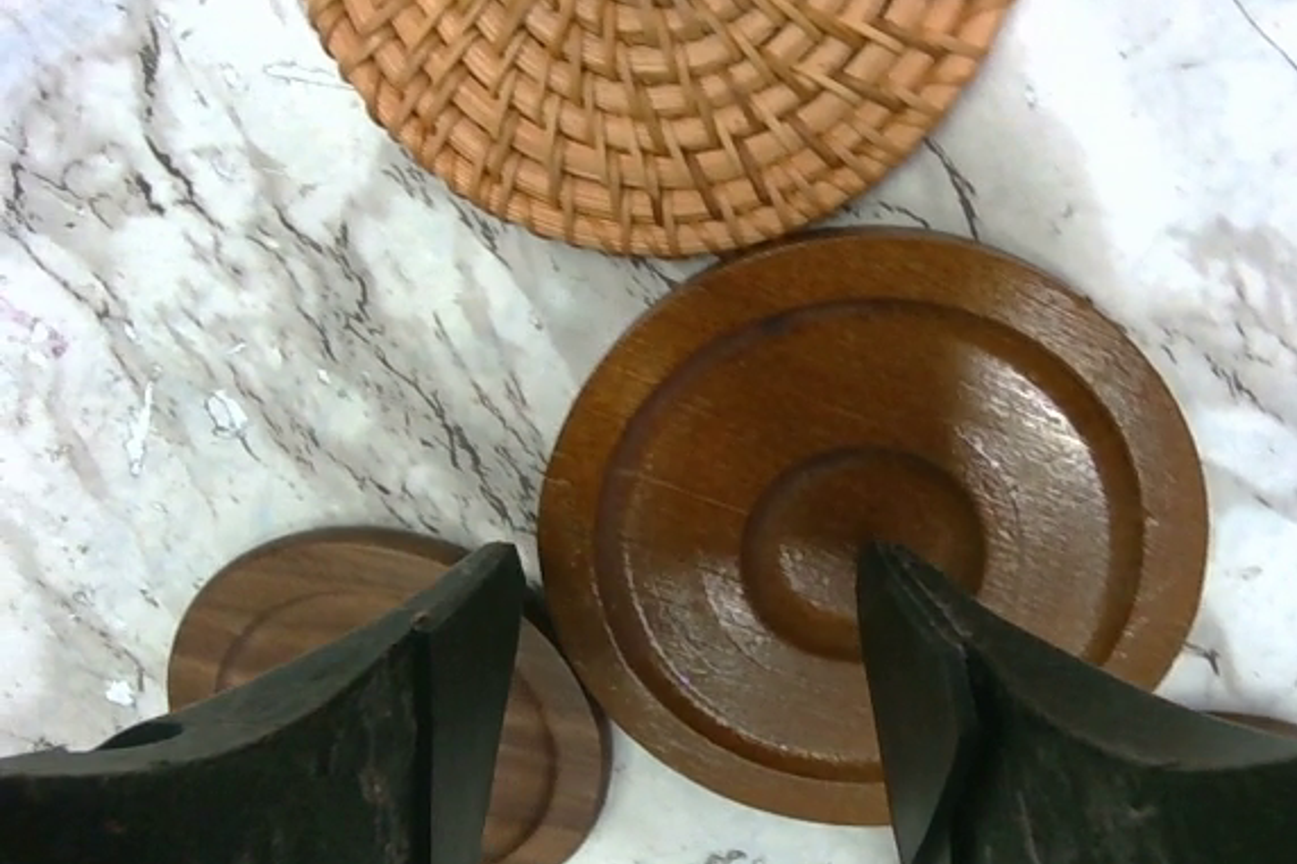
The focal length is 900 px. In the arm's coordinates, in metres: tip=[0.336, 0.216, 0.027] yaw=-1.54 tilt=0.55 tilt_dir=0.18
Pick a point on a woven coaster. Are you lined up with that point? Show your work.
Woven coaster: pixel (638, 75)
Where the gripper would land: (689, 558)
Gap right in the image ≈ -0.007 m
Gap up in the image ≈ 0.074 m
Image right, in the arm's axes = (cos(yaw), sin(yaw)) = (cos(-1.54), sin(-1.54)) = (0.031, -1.000)
Image up, in the arm's axes = (-sin(yaw), cos(yaw)) = (1.000, 0.031)
Move = gap right × image right + gap up × image up = -0.007 × (0.031, -1.000) + 0.074 × (1.000, 0.031) = (0.074, 0.009) m
Goal = tip + move = (0.336, 0.216) + (0.074, 0.009) = (0.410, 0.225) m
Distance to move = √(0.074² + 0.009²) = 0.075 m
Lined up (within 0.02 m)? 0.075 ≥ 0.02, so no
